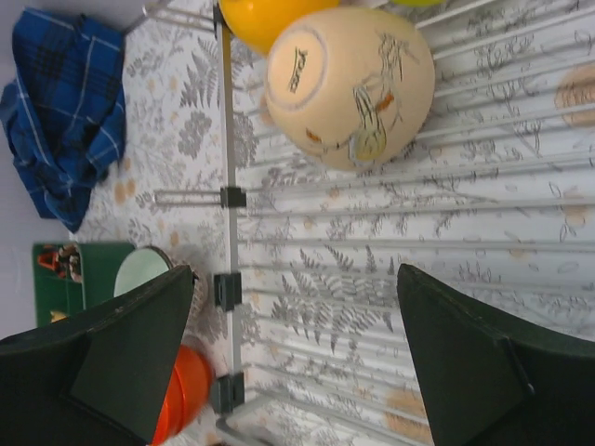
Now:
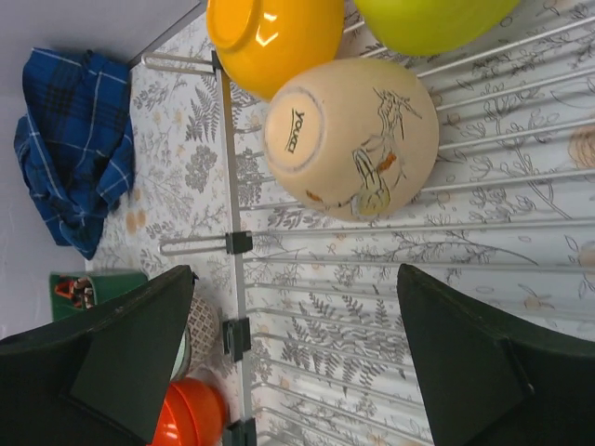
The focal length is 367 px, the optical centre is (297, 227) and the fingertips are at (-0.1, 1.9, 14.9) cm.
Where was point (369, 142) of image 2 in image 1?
[369, 80]
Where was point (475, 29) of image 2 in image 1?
out of view
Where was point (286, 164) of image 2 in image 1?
[288, 102]
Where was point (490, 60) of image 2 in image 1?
[484, 18]
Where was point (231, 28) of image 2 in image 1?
out of view
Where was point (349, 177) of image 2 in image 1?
[348, 115]
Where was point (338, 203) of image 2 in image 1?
[337, 143]
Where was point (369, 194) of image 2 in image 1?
[367, 135]
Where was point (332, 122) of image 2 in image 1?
[335, 58]
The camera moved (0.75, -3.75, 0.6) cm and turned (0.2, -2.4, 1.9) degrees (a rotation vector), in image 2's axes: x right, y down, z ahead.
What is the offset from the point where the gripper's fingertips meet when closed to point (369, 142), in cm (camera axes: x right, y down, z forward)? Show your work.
Match in image 1: (369, 80)
Lens distortion: small
Corrected for the turn = (369, 80) rotated by (-0.2, 2.4, -1.9) degrees = (380, 78)
Shift in y = 78 - 142 = -64 px
Pixels from centre = 78 - 227 = -149 px
Depth = (focal length * move down - pixels from centre * move ahead) / shift = (367 * (-3.75) - (-149) * 0.6) / (-64) = (-1376.25 - (-89.4)) / (-64) = -1286.85 / (-64) = 20.1 cm
Right of the camera = (x - centre x) * depth / focal length = (369 - 297) * 20.1 / 367 = 3.9 cm
Down from the camera = (y - centre y) * depth / focal length = (142 - 227) * 20.1 / 367 = -4.7 cm
From the fingertips = (right, down, depth) - fingertips = (3.9, -4.7, 20.1) - (-0.1, 1.9, 14.9) = (4.0, -6.6, 5.2) cm
Between the fingers? no
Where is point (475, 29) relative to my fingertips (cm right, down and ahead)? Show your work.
Match in image 1: out of view, so can't triangulate
Depth by eye ≈ 19.8 cm
Right of the camera ≈ 9.7 cm
Down from the camera ≈ -10.9 cm
From the fingertips = (right, down, depth) - fingertips = (9.7, -10.9, 19.8) - (-0.1, 1.9, 14.9) = (9.8, -12.8, 4.9) cm
Between the fingers? no
